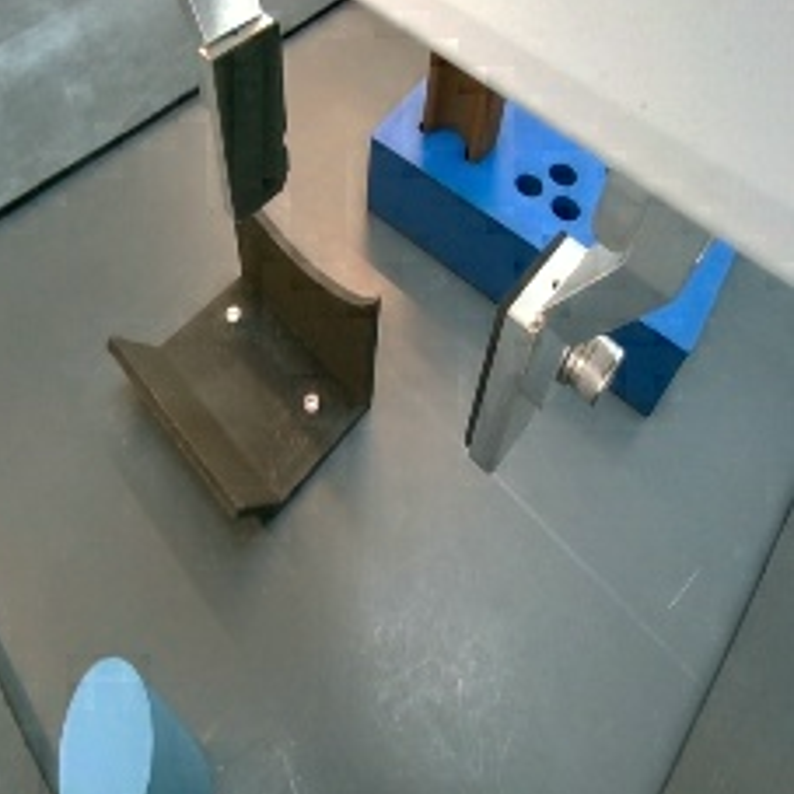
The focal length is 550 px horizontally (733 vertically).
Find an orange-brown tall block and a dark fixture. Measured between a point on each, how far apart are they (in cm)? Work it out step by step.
Orange-brown tall block: at (456, 117), depth ≈ 37.8 cm
Dark fixture: at (250, 383), depth ≈ 34.5 cm
Gap across the image ≈ 19.6 cm
Depth gap = 37.8 - 34.5 = 3.3 cm
Total distance = √(gap across the image² + depth gap²) = √(19.6² + 3.3²) = 19.9 cm
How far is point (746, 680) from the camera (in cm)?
26.0
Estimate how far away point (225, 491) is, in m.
0.279
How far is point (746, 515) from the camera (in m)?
0.315
